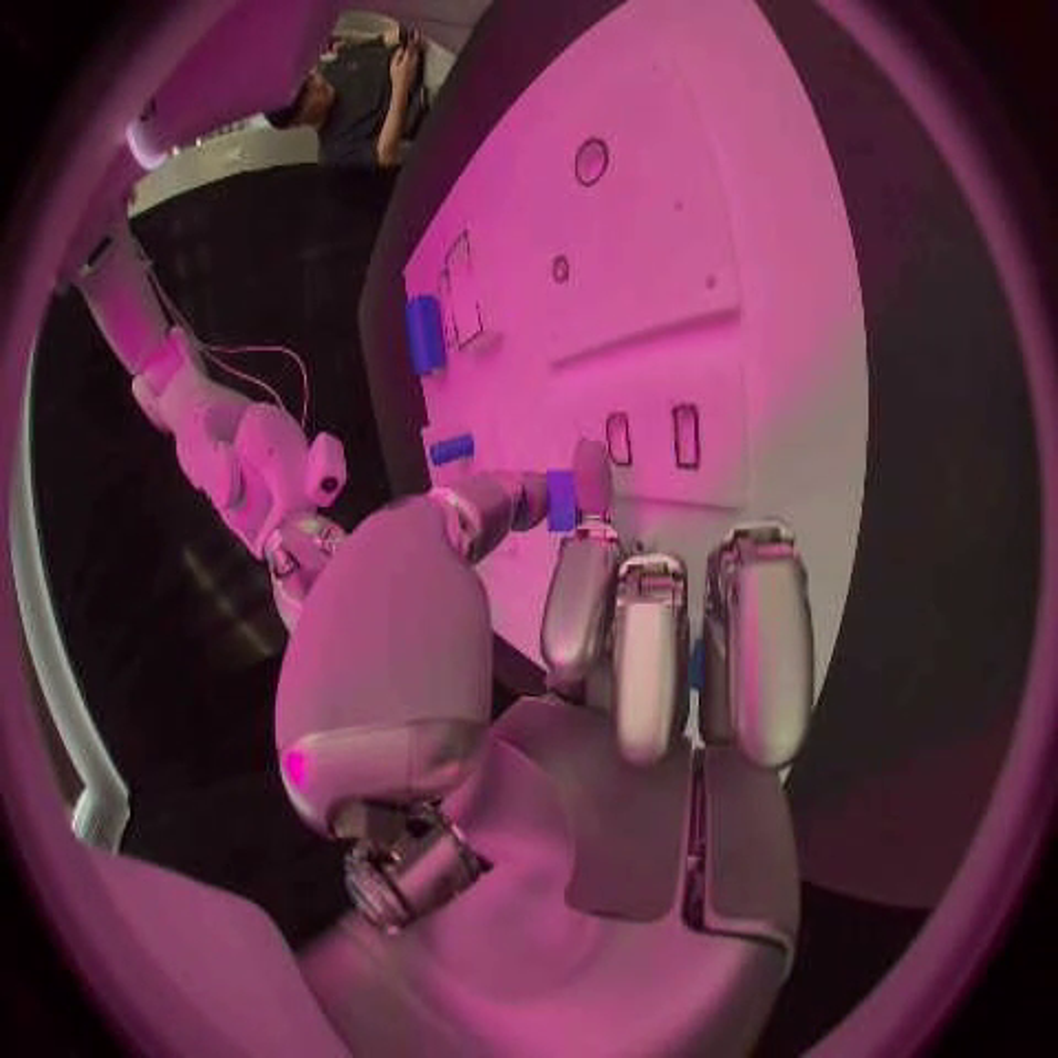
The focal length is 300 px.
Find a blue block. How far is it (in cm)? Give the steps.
Position in the image: (424, 314)
Edges: (420, 296), (431, 372)
Size in pixels = √((431 - 420)² + (372 - 296)²) = 77 px
True size ≈ 6.1 cm
Distance = focal length × true size / size in pixels = 300 × 6.1 / 77 = 23.8 cm
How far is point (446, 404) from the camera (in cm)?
29.1
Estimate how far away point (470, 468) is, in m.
0.27
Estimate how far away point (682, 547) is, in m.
0.14
